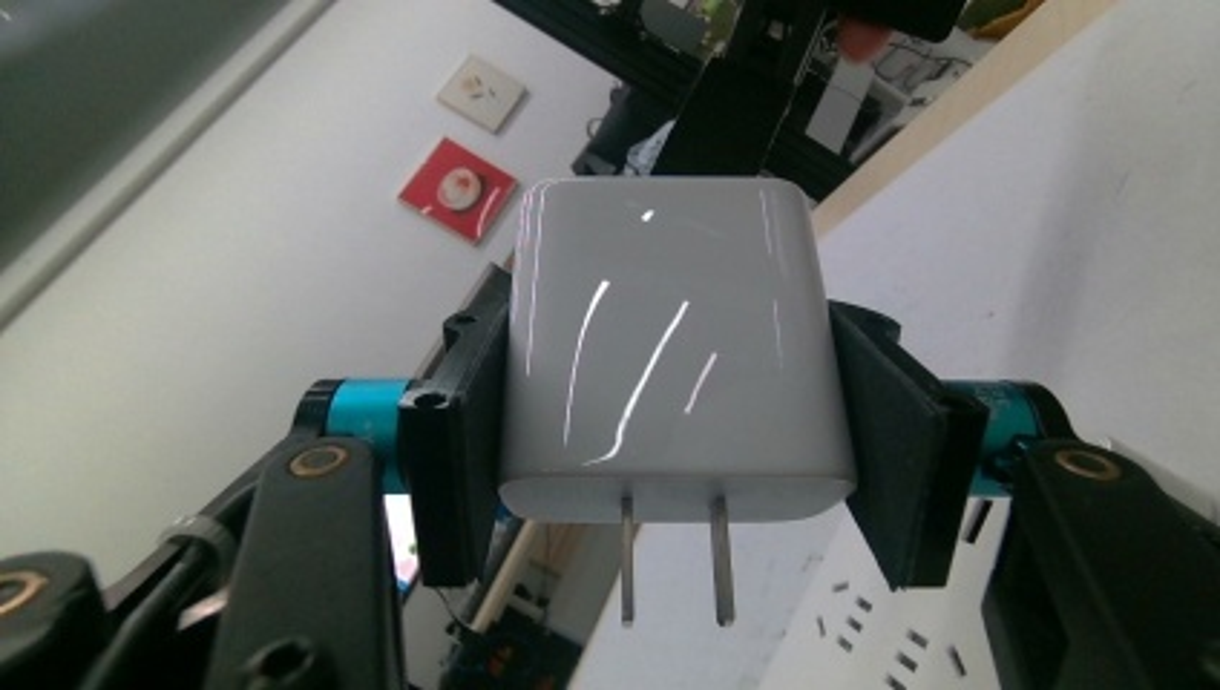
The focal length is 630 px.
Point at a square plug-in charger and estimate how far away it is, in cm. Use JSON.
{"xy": [674, 418], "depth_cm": 7.7}
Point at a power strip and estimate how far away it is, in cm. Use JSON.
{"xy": [879, 639], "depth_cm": 17.2}
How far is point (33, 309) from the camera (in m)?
2.814
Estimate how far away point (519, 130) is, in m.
3.508
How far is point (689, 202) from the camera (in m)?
0.092
